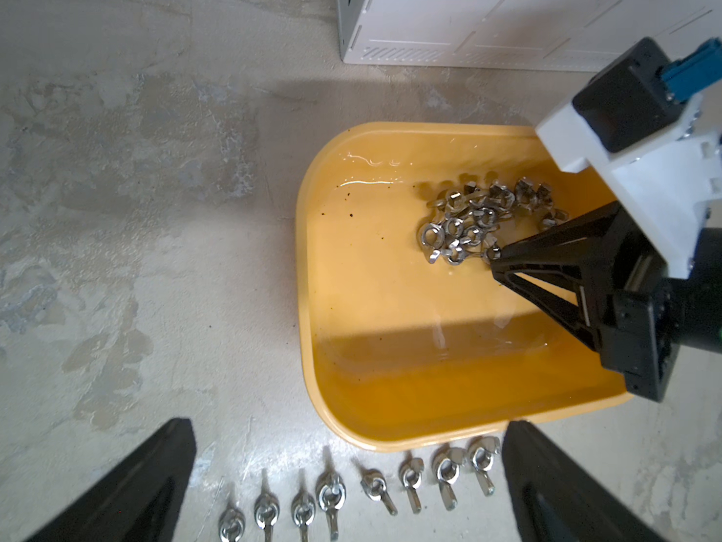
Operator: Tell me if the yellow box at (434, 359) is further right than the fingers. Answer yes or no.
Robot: yes
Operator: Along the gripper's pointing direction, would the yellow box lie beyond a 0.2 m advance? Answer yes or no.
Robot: no
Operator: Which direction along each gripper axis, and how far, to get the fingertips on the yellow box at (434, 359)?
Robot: 0.061 m to the right, then 0.092 m down, then 0.124 m forward
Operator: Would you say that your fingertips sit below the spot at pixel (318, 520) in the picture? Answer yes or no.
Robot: no
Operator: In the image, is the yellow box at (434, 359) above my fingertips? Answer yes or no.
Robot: yes
